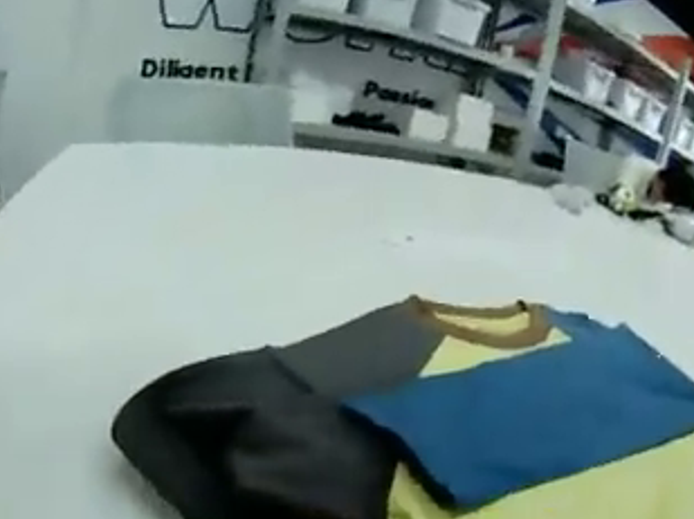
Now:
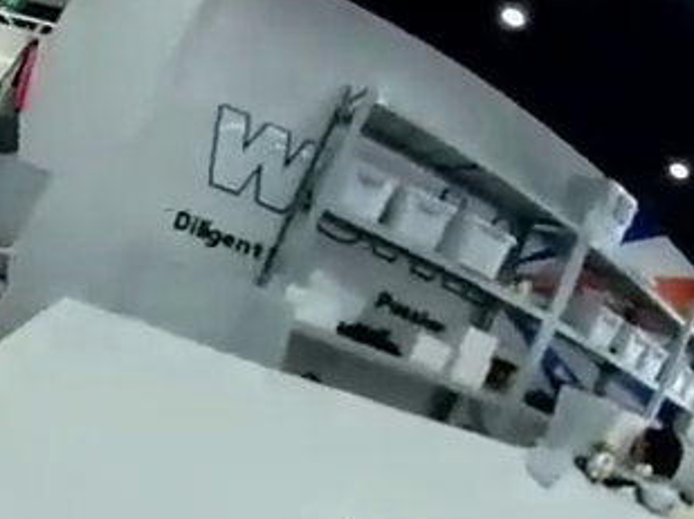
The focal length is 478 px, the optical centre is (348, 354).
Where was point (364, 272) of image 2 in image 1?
[344, 66]
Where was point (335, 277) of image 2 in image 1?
[317, 75]
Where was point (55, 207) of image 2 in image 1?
[18, 102]
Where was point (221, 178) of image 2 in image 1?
[175, 18]
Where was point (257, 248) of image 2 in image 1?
[231, 70]
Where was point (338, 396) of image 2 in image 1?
[354, 159]
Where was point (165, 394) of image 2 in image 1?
[195, 178]
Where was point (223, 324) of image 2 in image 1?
[225, 124]
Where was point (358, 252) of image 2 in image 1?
[332, 49]
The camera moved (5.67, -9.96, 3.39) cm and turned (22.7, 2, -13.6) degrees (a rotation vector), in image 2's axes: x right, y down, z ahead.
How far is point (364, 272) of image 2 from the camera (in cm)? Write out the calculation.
In image 1: (344, 66)
Lens distortion: too large to triangulate
Depth ≈ 281.2 cm
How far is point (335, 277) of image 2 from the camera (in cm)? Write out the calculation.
In image 1: (317, 75)
Lens distortion: too large to triangulate
Depth ≈ 274.7 cm
